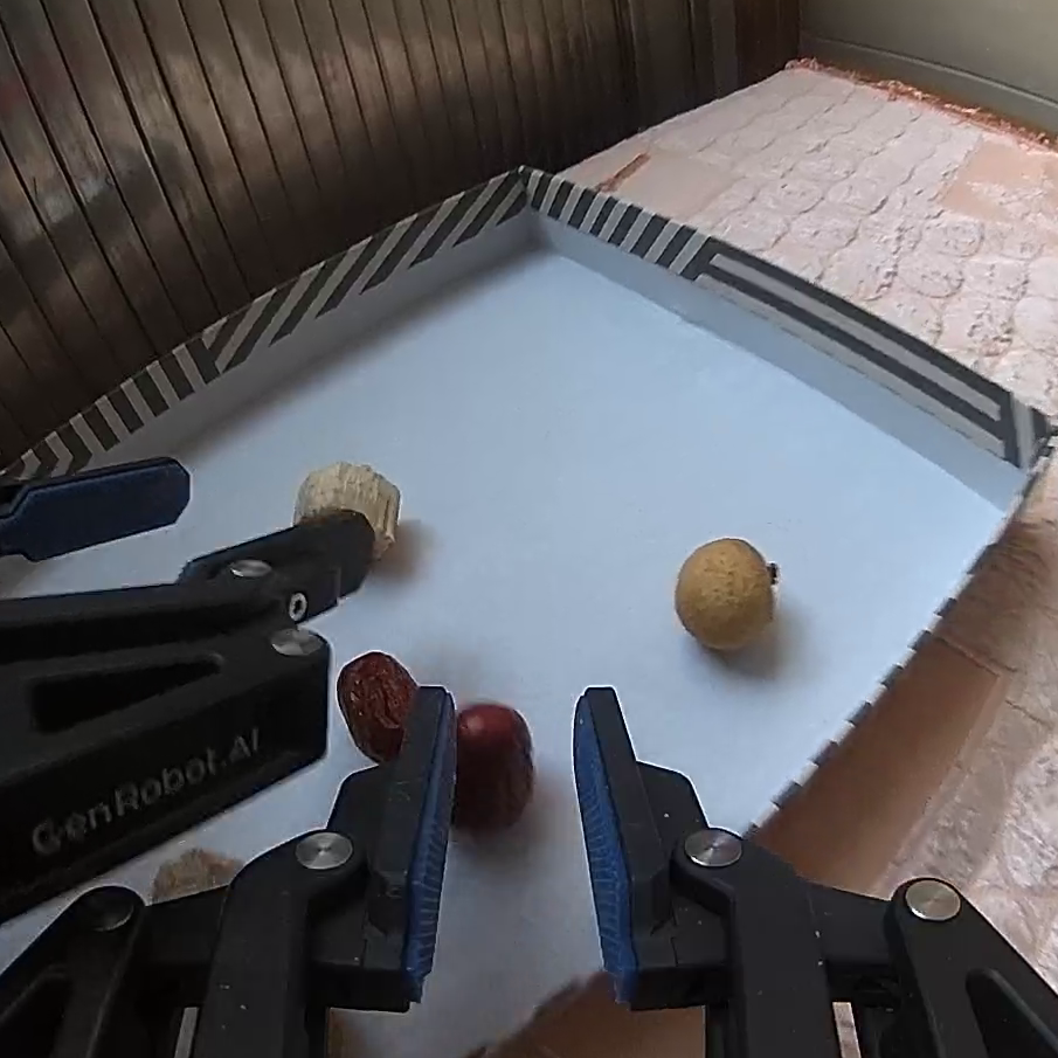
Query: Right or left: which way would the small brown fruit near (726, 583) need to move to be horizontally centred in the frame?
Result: Left.
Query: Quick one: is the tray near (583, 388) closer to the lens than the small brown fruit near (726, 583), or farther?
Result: Farther.
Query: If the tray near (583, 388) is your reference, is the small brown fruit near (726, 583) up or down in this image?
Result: Down.
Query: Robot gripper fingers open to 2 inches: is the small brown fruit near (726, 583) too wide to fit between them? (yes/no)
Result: No.
